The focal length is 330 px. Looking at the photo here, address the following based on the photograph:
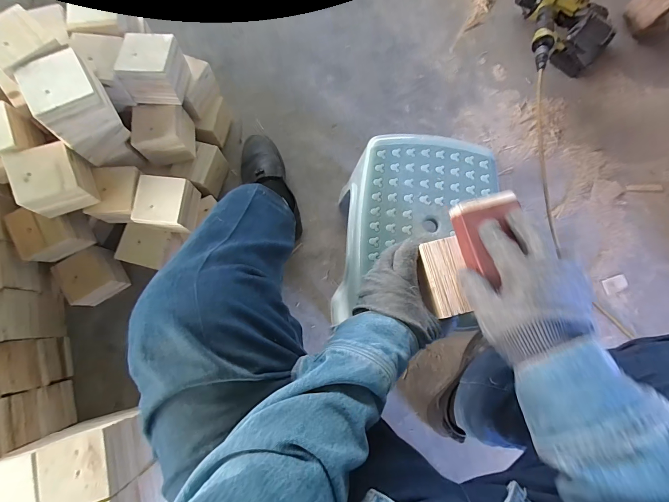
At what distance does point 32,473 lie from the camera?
0.487 meters

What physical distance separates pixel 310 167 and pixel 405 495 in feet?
2.301

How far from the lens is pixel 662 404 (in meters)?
0.265

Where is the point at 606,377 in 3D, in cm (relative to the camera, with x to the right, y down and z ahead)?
(21.8, 10.2, 26.5)

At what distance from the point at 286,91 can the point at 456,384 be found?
0.811 metres

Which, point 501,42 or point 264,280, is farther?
point 501,42

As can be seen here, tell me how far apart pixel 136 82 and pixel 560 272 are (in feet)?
2.529

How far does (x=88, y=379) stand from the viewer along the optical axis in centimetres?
78.6

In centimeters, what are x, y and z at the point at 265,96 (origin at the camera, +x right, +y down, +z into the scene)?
(-19.0, -42.2, 90.5)

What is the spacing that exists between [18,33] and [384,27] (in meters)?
0.827

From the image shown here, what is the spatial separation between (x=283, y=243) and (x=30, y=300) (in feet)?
1.959

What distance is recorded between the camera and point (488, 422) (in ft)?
1.940

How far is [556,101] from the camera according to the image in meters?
0.882

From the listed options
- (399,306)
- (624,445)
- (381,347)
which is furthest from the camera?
(399,306)

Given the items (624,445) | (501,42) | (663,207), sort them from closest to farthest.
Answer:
(624,445), (663,207), (501,42)

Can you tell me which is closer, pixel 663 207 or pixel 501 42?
pixel 663 207

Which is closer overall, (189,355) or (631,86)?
(189,355)

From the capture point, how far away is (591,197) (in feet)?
2.771

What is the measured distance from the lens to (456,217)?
0.391m

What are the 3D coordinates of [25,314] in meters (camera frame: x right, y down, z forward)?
(-0.642, 0.132, 0.687)

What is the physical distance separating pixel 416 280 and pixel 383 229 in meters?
0.121

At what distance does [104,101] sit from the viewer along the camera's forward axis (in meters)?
0.569

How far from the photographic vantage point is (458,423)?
0.634 metres
